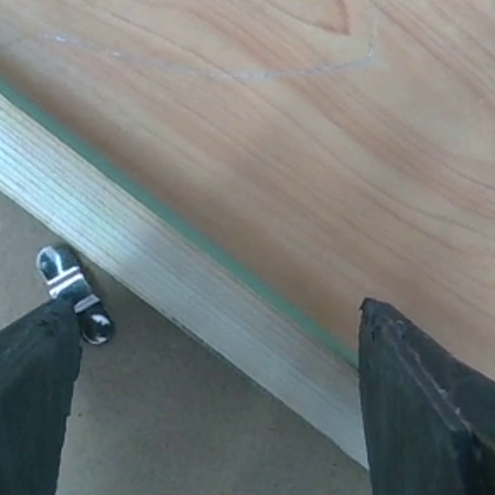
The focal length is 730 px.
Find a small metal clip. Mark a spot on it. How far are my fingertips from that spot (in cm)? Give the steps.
Where the fingertips would meet: at (208, 319), depth: about 14.9 cm
Small metal clip: at (56, 261), depth: about 15.2 cm
Ahead = object depth - fingertip depth = 15.2 - 14.9 = 0.3 cm
Right of the fingertips: about -3.2 cm
Down from the fingertips: about -1.2 cm
Distance = sqrt(ahead^2 + right^2 + down^2) = sqrt(0.3^2 + (-3.2)^2 + (-1.2)^2) = 3.4 cm
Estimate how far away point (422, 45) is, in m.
0.16
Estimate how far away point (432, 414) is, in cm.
8.6
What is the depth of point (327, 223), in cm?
16.3
